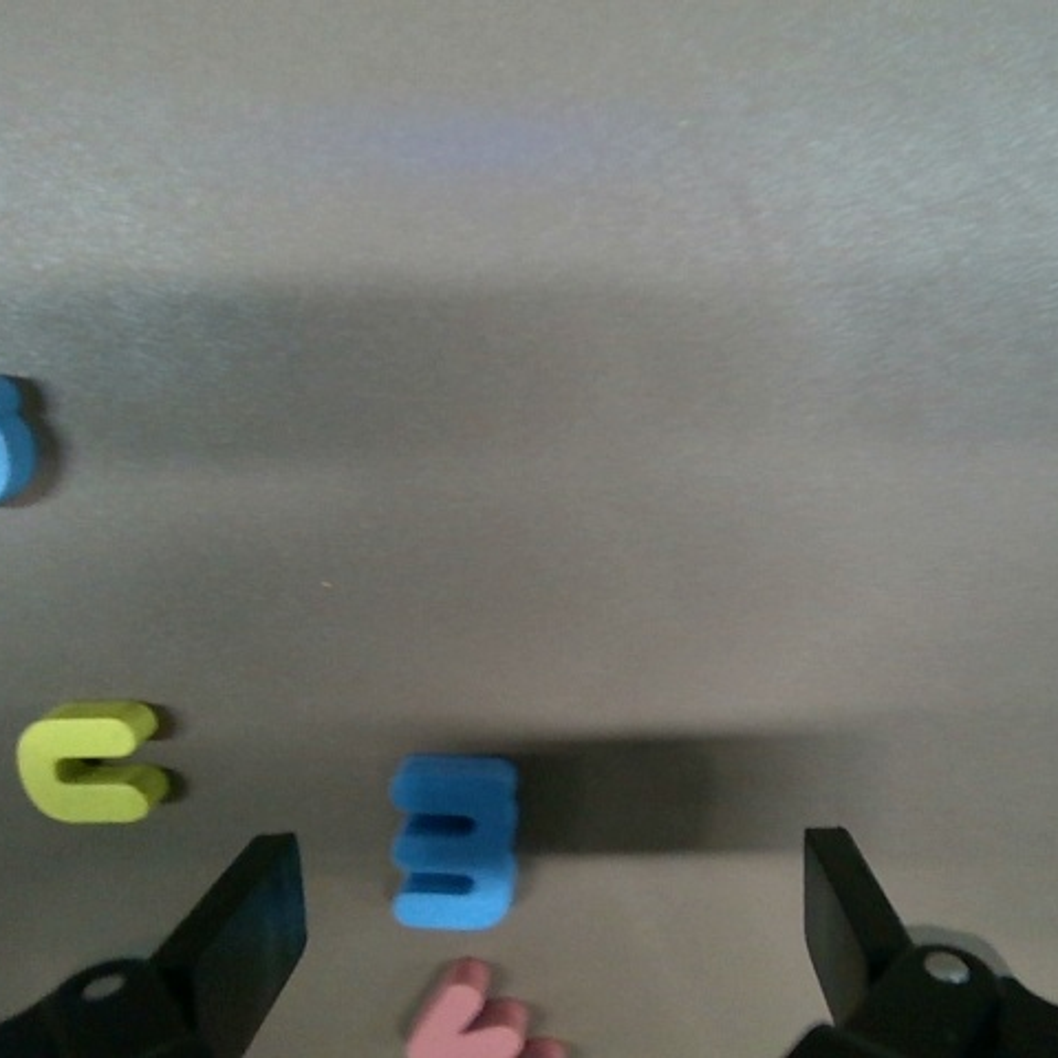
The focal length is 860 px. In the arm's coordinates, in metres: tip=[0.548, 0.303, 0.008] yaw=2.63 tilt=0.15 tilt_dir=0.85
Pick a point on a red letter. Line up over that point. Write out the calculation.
Red letter: at (472, 1021)
Spot straight below the gripper: (559, 807)
Gap right in the picture ≈ -0.020 m
Gap up in the picture ≈ -0.050 m
Picture right, in the arm's axes = (cos(yaw), sin(yaw)) = (cos(2.63), sin(2.63)) = (-0.872, 0.490)
Picture up, in the arm's axes = (-sin(yaw), cos(yaw)) = (-0.490, -0.872)
Move = gap right · picture right + gap up · picture up = -0.020 · (-0.872, 0.490) + (-0.050) · (-0.490, -0.872) = (0.042, 0.034) m
Goal = tip + move = (0.548, 0.303) + (0.042, 0.034) = (0.590, 0.337) m
Distance to move = √(0.042² + 0.034²) = 0.054 m
Lined up already (within 0.02 m)? 0.054 ≥ 0.02, so no
